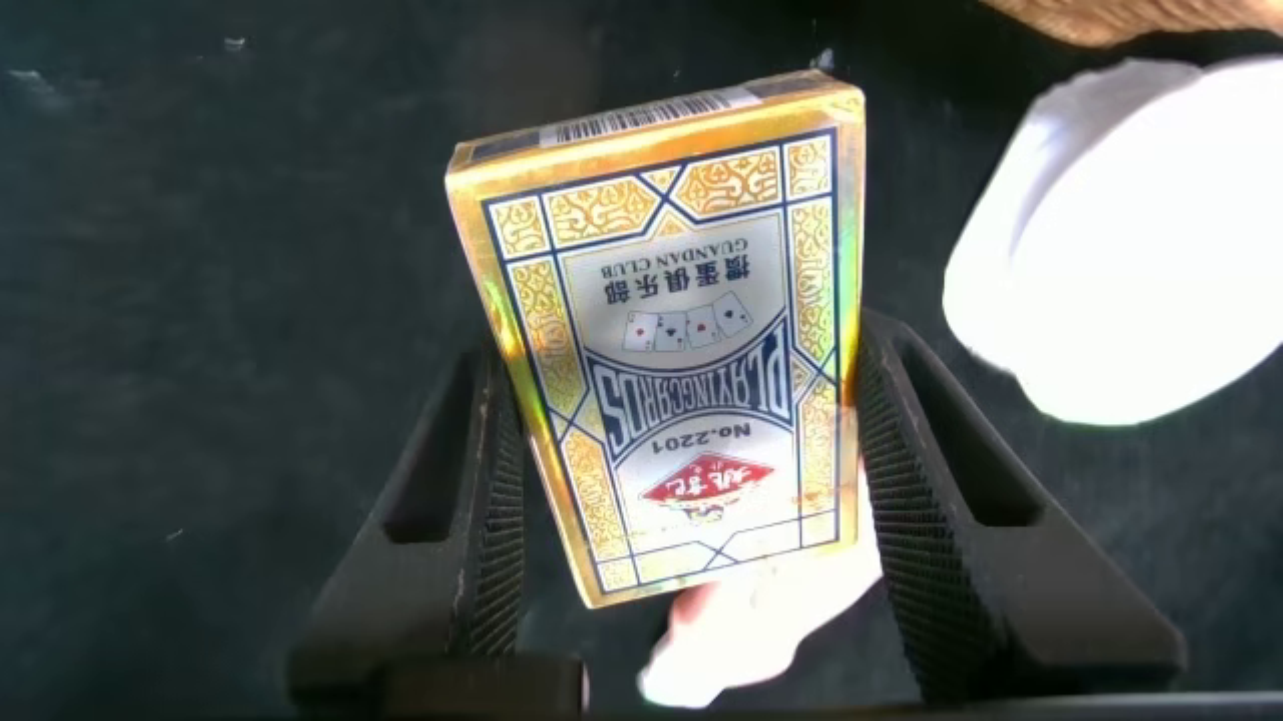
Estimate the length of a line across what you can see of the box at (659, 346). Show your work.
Real size ≈ 5.6 cm
Edges: (513, 378), (857, 304)
Size in pixels = √((857 − 513)² + (378 − 304)²) = 352 px
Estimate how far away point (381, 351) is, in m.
0.18
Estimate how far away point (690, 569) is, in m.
0.13
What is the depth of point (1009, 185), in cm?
18.4
